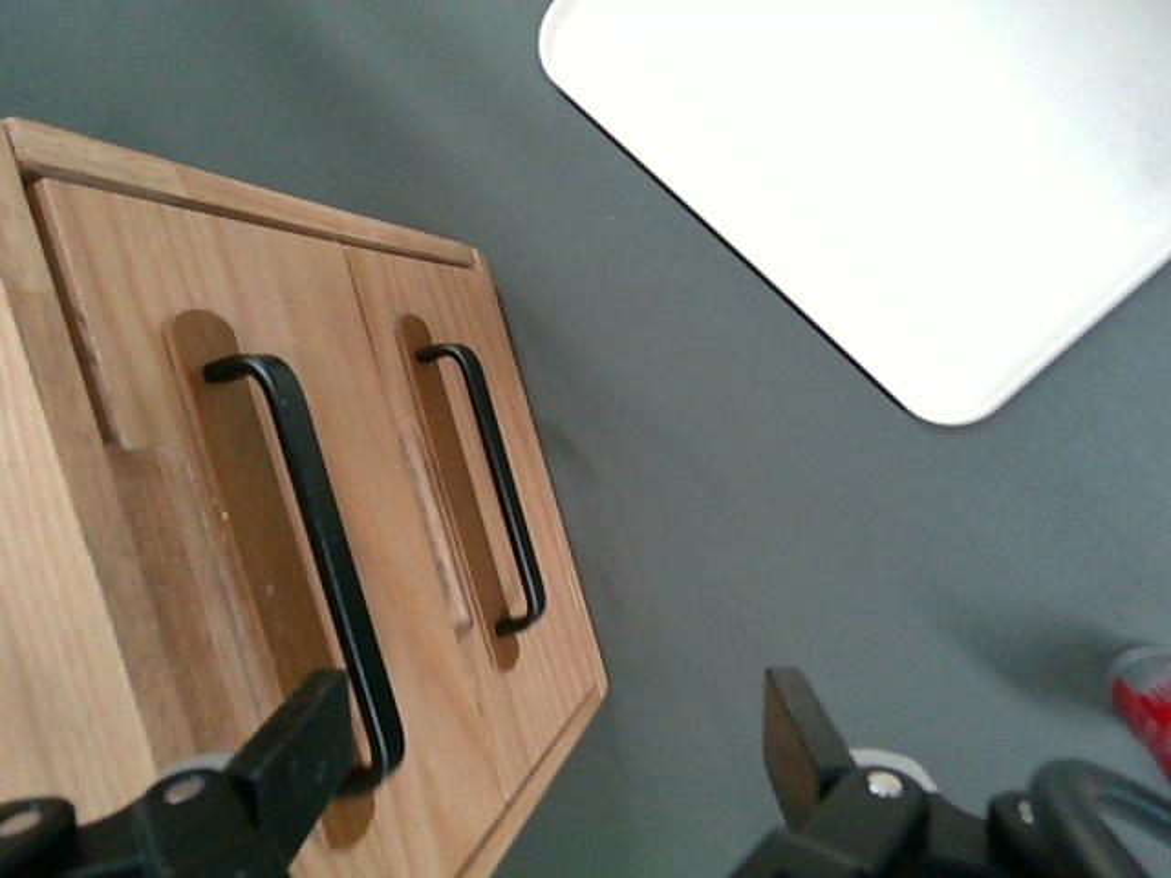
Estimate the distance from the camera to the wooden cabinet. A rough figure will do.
225 mm
